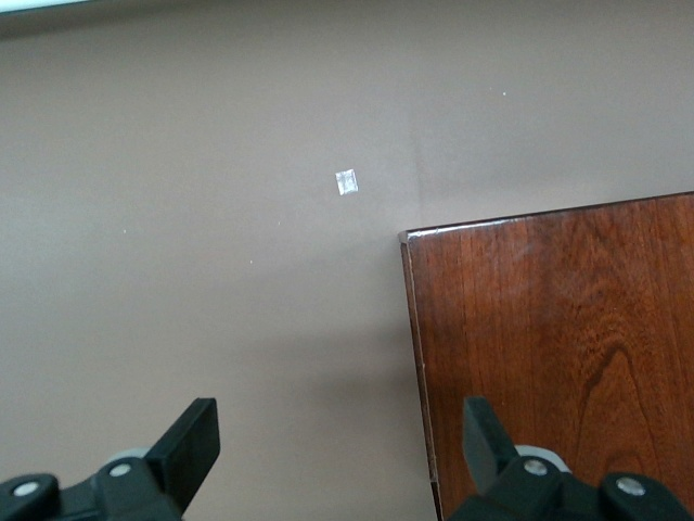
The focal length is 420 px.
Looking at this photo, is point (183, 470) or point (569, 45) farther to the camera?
point (569, 45)

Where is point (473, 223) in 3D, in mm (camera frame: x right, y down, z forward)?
(101, -35, 344)

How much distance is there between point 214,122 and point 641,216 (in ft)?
1.622

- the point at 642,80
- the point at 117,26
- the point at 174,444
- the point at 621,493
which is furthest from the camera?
the point at 117,26

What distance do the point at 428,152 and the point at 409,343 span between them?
0.823ft

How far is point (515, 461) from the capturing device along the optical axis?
0.107 m

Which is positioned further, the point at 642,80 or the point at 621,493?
the point at 642,80

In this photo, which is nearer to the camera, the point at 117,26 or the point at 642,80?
the point at 642,80

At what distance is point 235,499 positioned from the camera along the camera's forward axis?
0.591 metres

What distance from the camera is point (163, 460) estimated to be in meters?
0.116

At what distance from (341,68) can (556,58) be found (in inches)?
10.69

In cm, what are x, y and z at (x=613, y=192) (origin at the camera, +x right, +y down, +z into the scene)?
(33.4, -9.2, 52.9)

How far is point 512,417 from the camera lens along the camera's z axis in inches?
13.57

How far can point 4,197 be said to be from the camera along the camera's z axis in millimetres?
585

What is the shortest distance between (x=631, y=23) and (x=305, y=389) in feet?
2.040

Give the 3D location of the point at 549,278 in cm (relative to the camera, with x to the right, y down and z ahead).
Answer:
(16.0, 1.1, 33.6)

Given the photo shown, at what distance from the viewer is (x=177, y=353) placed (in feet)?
1.912

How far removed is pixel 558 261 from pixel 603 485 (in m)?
0.266

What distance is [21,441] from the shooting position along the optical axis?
0.609 meters

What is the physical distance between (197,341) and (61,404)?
22.8cm

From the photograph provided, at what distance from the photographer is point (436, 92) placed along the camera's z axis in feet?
1.755

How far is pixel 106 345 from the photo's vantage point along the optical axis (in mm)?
589

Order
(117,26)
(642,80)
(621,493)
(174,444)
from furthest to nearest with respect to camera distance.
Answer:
(117,26) → (642,80) → (174,444) → (621,493)
